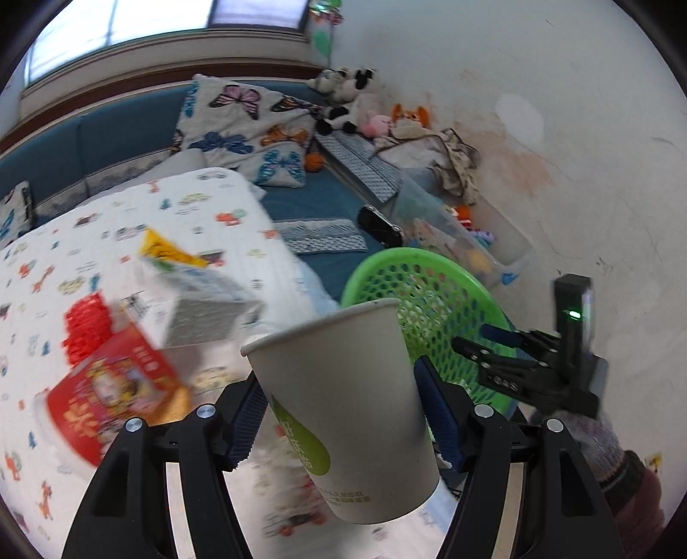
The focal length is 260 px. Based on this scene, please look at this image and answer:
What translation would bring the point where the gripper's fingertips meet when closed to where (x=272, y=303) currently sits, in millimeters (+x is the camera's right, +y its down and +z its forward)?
(-75, -23, 145)

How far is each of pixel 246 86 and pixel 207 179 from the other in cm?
74.7

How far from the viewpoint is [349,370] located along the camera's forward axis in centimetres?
8.2

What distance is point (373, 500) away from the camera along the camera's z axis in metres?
0.080

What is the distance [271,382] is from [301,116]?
1.181 metres

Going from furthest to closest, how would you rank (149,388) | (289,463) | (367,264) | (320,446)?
(367,264) → (289,463) → (149,388) → (320,446)

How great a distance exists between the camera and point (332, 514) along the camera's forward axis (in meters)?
0.164

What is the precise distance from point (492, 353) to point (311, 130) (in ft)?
3.807

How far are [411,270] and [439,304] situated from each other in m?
0.091

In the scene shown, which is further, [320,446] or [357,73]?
[357,73]

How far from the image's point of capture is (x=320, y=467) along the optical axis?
0.283ft

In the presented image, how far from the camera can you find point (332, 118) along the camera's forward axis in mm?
1022

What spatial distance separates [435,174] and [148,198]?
33.23 inches

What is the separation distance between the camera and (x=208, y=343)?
0.746 ft

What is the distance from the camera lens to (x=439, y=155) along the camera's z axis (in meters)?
0.801

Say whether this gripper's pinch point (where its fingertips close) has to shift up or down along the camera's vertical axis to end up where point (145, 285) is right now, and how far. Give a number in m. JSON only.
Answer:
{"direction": "up", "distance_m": 0.040}

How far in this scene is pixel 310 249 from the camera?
0.769 metres

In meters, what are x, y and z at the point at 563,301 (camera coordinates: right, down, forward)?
(0.170, 0.007, 0.152)

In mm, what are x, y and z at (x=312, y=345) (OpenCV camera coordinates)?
(-10, 17, 82)

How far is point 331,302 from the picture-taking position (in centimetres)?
30.4

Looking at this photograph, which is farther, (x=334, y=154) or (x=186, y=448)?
(x=334, y=154)

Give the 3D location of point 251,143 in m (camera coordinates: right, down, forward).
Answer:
(-0.356, -0.578, 0.869)

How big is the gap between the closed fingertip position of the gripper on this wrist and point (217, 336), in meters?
0.122

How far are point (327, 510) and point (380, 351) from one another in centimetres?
18.1

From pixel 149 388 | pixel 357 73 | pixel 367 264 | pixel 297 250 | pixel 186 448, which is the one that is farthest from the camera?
pixel 357 73

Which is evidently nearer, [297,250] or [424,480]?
[424,480]

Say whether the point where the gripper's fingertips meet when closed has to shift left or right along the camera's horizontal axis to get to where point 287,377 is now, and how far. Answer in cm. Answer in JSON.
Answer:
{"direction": "left", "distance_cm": 1.8}
